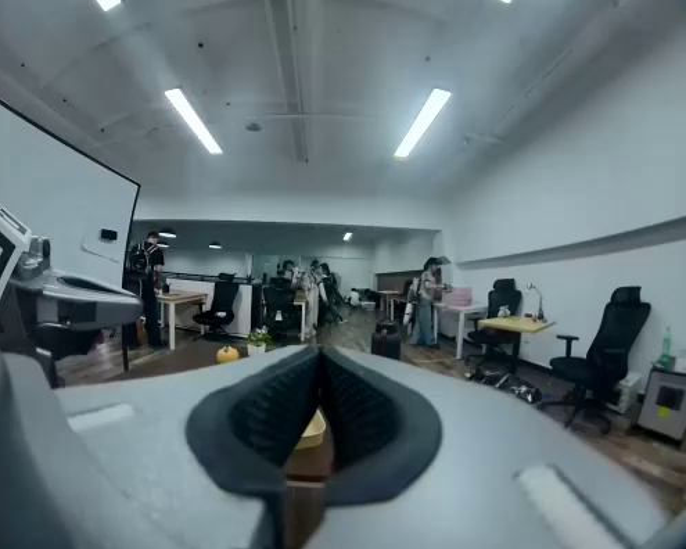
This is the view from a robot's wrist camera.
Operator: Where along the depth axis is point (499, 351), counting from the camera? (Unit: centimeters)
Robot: It's about 252.8 cm away.
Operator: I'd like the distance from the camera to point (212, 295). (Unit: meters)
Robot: Somewhere near 3.300 m.
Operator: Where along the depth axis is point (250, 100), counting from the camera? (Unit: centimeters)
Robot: Point (250, 100) sits about 213.0 cm away.
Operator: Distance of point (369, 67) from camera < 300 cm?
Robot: yes
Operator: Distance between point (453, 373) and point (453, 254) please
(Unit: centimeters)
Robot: I'd say 219.3 cm.
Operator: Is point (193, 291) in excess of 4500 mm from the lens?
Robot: no
